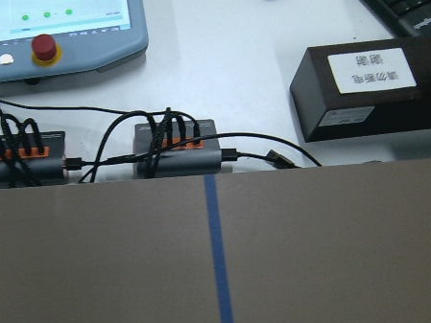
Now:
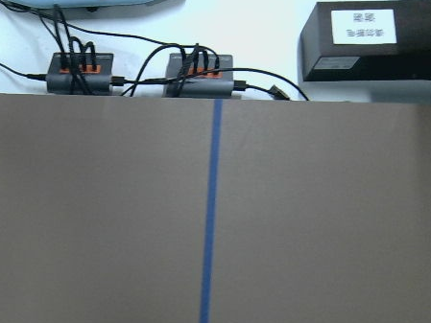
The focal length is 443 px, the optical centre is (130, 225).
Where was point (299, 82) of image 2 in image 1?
[301, 144]
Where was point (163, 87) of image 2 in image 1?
[133, 166]
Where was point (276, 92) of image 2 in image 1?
[277, 158]
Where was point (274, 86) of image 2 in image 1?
[271, 151]
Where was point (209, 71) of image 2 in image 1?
[188, 141]
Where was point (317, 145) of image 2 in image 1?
[354, 223]
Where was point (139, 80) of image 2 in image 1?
[100, 161]
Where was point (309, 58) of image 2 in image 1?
[309, 114]
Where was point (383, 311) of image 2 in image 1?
out of view
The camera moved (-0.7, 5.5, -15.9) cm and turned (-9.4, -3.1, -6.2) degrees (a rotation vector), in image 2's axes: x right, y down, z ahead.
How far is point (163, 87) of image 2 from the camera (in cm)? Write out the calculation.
Match in image 1: (133, 166)
Lens distortion: small
Without the rotation = (133, 166) rotated by (9.4, 3.1, 6.2) degrees = (168, 92)
Parallax in x = 168 − 163 = 5 px, too small to triangulate
Estimated depth ≈ 65.2 cm
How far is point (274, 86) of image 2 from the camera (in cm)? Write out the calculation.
Match in image 1: (271, 151)
Lens distortion: small
Without the rotation = (271, 151) rotated by (9.4, 3.1, 6.2) degrees = (316, 90)
Parallax in x = 316 − 274 = 42 px
Pixels from centre = 316 − 130 = 186 px
Depth = (focal length × move right − pixels from centre × move ahead) ÷ parallax = (443 × (-0.7) − 186 × (-15.9)) ÷ 42 = (-310.1 − (-2957.4)) ÷ 42 = 2647.3 ÷ 42 = 63.0 cm
